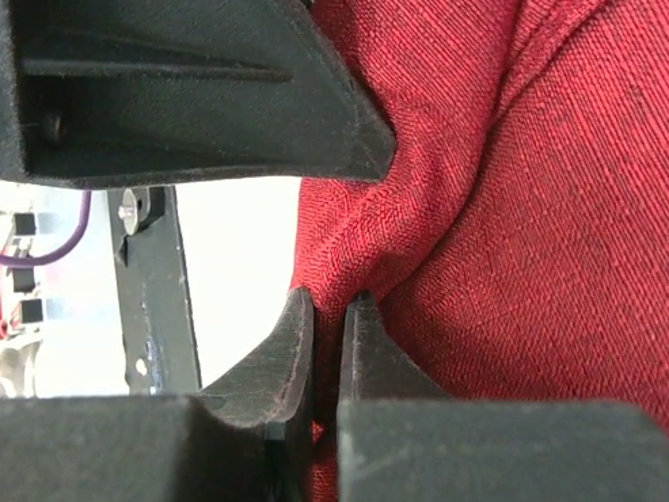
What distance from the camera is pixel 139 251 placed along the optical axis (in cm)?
35.3

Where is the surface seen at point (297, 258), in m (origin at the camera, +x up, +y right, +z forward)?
(-0.002, -0.009, 0.136)

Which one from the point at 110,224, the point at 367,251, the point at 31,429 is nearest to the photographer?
the point at 31,429

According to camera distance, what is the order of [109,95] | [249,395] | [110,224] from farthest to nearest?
1. [110,224]
2. [109,95]
3. [249,395]

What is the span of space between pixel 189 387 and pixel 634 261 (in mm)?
250

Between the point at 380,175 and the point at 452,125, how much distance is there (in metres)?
0.02

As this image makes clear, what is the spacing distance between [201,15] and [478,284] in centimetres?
8.0

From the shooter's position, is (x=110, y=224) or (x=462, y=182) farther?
(x=110, y=224)

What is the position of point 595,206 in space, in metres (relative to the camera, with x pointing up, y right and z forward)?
(0.009, 0.050, 0.100)

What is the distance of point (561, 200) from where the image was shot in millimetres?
105

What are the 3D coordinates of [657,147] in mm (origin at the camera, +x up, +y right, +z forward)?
(19, 58, 91)

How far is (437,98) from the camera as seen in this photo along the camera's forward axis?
11.3 cm

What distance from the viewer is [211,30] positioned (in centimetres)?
9.8

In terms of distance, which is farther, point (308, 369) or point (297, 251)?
point (297, 251)

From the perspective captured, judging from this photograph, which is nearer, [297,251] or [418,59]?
[418,59]

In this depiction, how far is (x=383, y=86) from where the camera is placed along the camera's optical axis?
11.6 centimetres

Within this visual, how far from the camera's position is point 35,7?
0.09m

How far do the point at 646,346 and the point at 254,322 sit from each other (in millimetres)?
161

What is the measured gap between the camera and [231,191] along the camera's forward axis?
0.779ft

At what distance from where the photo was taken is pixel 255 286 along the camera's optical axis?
22.4 centimetres

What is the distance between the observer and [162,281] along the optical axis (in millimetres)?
320

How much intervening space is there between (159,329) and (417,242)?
245 mm
